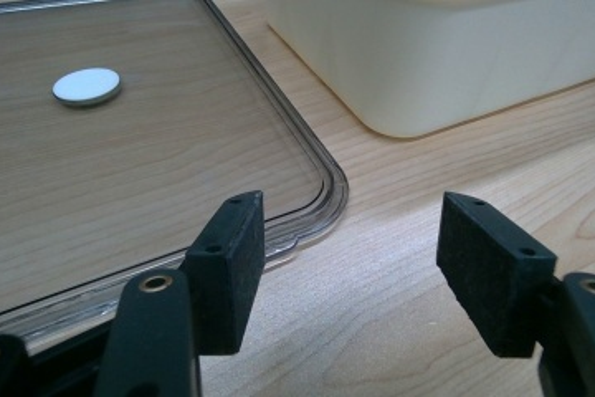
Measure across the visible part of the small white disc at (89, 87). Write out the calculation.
Actual span ≈ 3.7 cm
Endpoints: (53, 87), (119, 87)
Span in the image = 119 − 53 = 66 px
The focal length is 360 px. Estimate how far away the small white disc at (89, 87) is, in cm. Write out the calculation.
Depth = focal length × actual span / span in the image = 360 × 3.7 / 66 = 20.2 cm
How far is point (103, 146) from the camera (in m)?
0.183
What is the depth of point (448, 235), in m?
0.096
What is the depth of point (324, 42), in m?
0.206
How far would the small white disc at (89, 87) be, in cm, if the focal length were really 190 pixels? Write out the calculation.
Depth = focal length × actual span / span in the image = 190 × 3.7 / 66 = 10.7 cm
